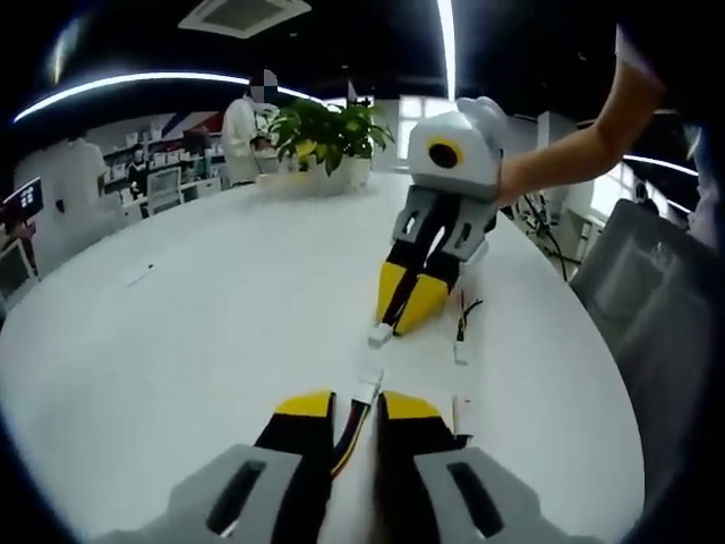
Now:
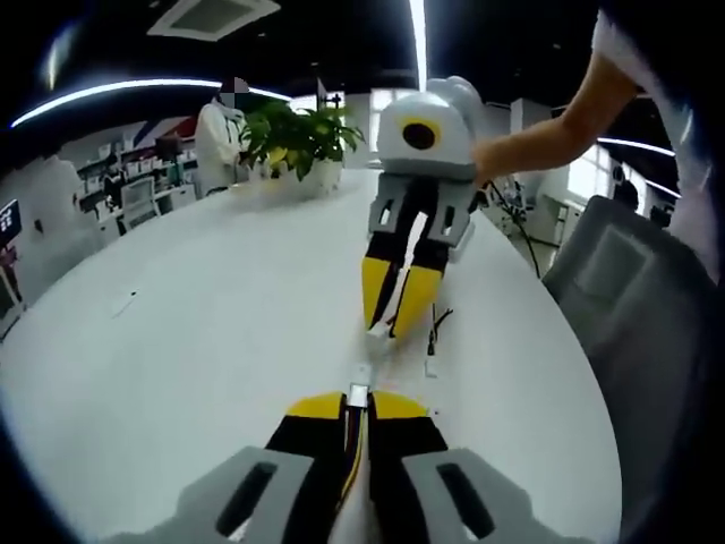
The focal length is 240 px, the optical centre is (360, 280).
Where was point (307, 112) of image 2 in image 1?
[338, 109]
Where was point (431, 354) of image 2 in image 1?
[460, 340]
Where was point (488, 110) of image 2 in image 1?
[516, 123]
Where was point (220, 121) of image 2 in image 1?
[248, 117]
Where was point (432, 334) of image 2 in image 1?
[461, 322]
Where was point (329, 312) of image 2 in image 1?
[351, 295]
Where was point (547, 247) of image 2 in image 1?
[569, 263]
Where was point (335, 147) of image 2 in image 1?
[364, 146]
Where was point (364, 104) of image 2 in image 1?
[393, 109]
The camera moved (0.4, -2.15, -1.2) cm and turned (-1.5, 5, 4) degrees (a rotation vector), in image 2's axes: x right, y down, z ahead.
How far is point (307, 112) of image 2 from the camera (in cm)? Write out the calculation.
Same point in image 1: (338, 109)
Lens distortion: too large to triangulate
Estimated depth ≈ 55.3 cm
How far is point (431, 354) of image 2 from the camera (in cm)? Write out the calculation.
Same point in image 1: (460, 340)
Lens distortion: too large to triangulate
Estimated depth ≈ 18.2 cm
